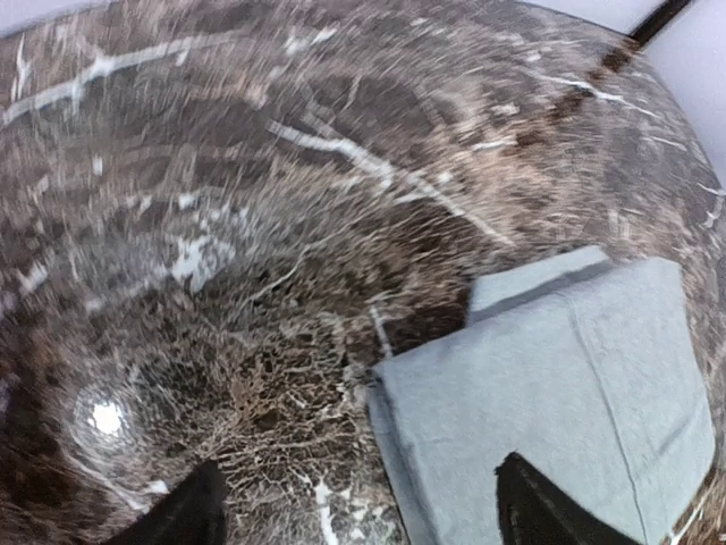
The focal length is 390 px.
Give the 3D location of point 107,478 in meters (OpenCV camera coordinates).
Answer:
(-0.117, 0.097, 0.142)

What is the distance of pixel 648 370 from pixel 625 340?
0.04 m

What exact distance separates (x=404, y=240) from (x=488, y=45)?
23.1 cm

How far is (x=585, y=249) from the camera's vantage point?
9.86 inches

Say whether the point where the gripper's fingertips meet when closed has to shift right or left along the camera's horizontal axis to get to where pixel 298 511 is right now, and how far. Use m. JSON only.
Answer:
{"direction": "left", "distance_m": 0.028}

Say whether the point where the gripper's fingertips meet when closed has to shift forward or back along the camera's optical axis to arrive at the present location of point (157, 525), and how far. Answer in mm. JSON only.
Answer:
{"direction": "back", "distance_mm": 24}

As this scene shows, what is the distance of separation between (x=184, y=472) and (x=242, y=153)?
172 mm

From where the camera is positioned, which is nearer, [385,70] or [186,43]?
[186,43]

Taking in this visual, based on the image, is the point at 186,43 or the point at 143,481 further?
the point at 186,43

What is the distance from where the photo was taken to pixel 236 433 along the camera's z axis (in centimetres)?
16.6

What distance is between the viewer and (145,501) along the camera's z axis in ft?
0.22

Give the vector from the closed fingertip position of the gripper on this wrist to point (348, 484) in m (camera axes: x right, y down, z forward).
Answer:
(-0.005, 0.049, 0.079)

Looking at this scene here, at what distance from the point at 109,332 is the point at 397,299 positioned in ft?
0.49

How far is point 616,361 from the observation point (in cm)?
19.8

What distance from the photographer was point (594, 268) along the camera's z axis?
0.23 meters

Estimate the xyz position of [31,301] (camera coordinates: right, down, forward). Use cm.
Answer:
(-16.6, 1.4, 15.3)

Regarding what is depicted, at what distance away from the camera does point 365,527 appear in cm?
16.7

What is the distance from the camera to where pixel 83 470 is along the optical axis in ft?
0.46

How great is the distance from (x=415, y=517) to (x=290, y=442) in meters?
0.08

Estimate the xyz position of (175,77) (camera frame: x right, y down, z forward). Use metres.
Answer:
(-0.114, -0.126, 0.211)

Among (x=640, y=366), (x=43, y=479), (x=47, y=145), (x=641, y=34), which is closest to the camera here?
(x=43, y=479)

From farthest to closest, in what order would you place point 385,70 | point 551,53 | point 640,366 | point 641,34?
point 641,34
point 551,53
point 385,70
point 640,366

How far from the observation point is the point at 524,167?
0.26 metres

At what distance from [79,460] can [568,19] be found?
650 millimetres

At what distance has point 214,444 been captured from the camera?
0.530ft

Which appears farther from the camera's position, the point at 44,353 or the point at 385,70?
the point at 385,70

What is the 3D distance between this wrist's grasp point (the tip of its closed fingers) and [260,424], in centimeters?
9.2
